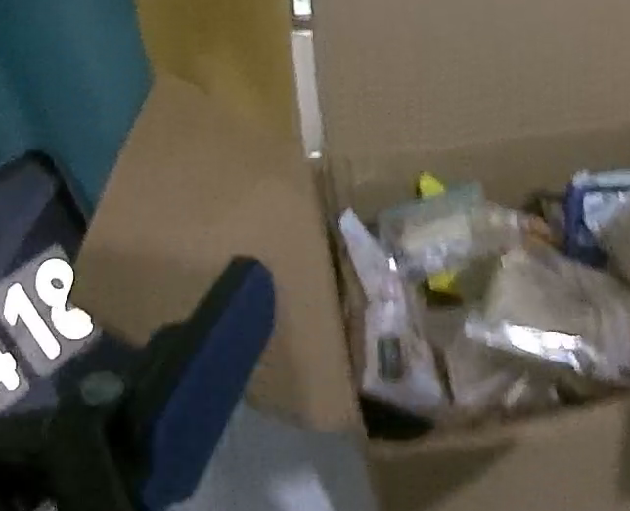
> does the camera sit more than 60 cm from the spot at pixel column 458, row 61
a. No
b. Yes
a
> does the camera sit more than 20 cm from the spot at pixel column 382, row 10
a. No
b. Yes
b
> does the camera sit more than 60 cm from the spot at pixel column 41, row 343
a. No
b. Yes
a
